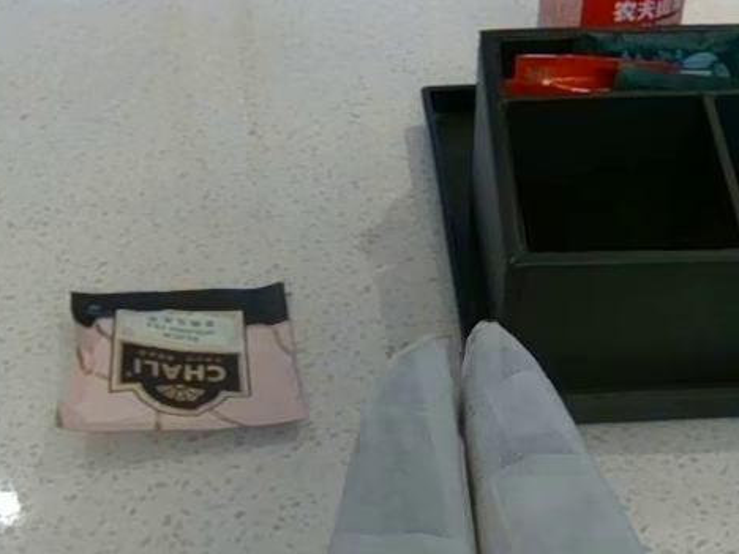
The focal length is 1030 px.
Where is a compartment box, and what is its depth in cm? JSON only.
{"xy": [735, 239], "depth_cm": 35.0}
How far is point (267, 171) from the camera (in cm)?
51.3
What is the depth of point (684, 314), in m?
0.35
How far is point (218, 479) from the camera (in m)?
0.36
